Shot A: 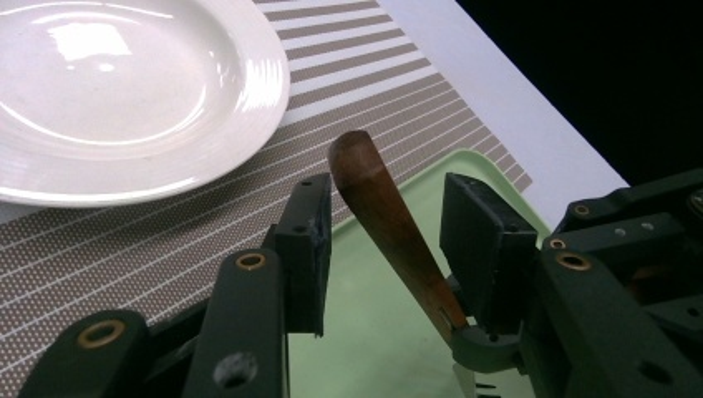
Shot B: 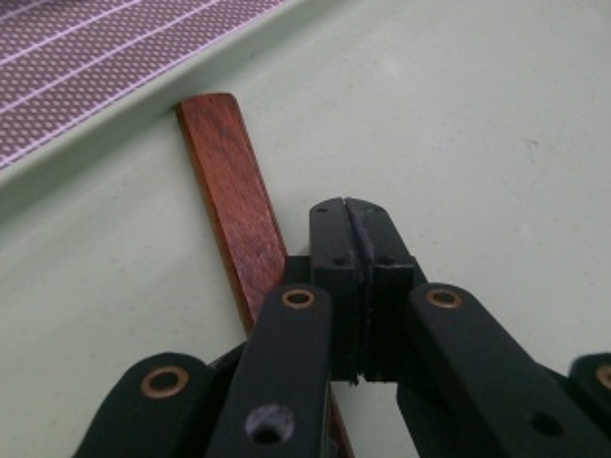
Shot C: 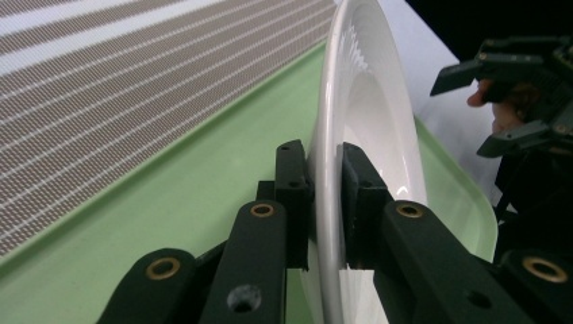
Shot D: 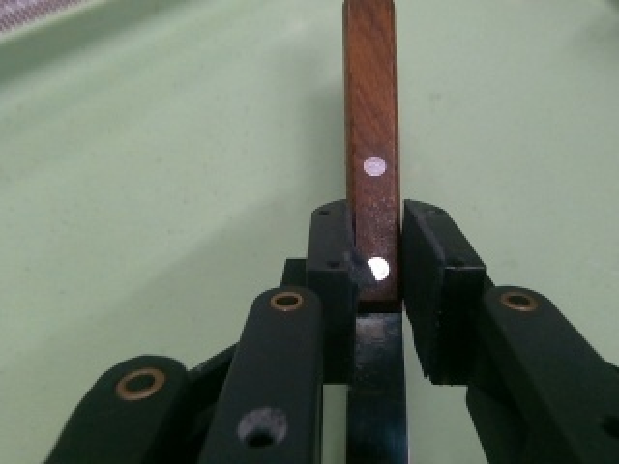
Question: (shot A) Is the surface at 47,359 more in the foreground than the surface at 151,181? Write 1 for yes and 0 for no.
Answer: 1

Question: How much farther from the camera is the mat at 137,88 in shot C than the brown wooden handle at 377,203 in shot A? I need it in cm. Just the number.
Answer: 10.8

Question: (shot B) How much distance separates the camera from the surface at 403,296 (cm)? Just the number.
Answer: 7.8

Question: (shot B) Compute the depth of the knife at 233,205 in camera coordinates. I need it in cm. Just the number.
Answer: 10.5

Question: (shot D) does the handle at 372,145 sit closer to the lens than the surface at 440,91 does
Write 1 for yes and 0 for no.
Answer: 1

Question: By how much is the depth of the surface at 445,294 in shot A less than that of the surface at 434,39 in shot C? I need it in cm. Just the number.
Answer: 32.3

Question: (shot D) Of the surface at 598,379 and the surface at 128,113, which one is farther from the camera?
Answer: surface at 128,113

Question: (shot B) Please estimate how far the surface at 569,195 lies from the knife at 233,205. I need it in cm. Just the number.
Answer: 12.2

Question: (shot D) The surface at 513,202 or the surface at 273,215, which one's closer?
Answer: surface at 273,215

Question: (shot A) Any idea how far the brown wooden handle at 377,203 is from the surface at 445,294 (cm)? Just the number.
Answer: 4.1

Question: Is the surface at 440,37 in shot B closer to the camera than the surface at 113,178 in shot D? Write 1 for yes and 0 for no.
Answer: 0

